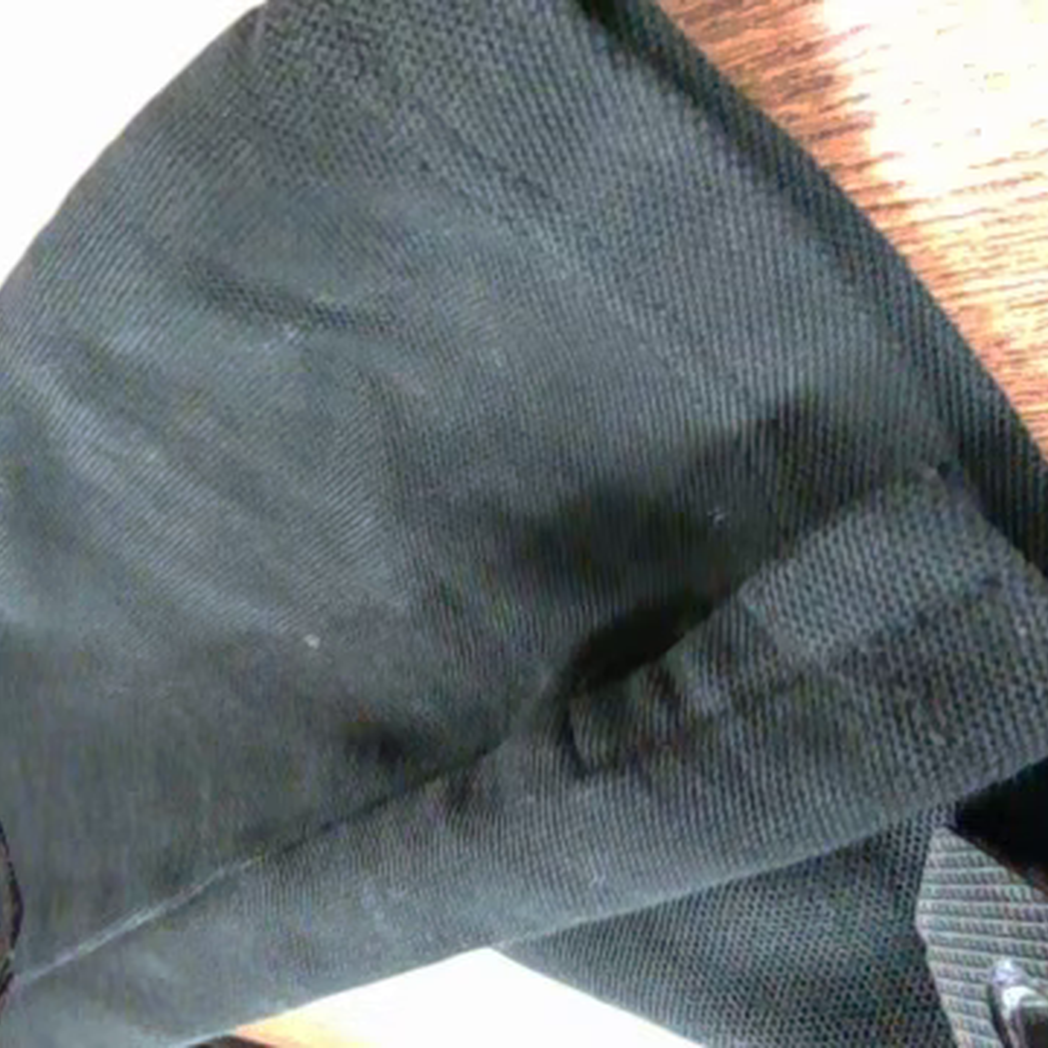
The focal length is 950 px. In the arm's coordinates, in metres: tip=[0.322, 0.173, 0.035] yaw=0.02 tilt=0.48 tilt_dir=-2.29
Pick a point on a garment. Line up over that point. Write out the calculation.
Garment: at (470, 580)
Going straight down, the gripper lands at: (526, 763)
Error right in the picture ~ -0.015 m
Error up in the picture ~ 0.002 m
Picture right, in the arm's axes = (cos(yaw), sin(yaw)) = (cos(0.02), sin(0.02)) = (1.000, 0.020)
Picture up, in the arm's axes = (-sin(yaw), cos(yaw)) = (-0.020, 1.000)
Move = error right * picture right + error up * picture up = -0.015 * (1.000, 0.020) + 0.002 * (-0.020, 1.000) = (-0.015, 0.002) m
Target = tip + move = (0.322, 0.173) + (-0.015, 0.002) = (0.307, 0.175) m
Length of the move = sqrt((-0.015)**2 + 0.002**2) = 0.015 m
Lined up to begin with (within 0.02 m)? 0.015 < 0.02, so yes
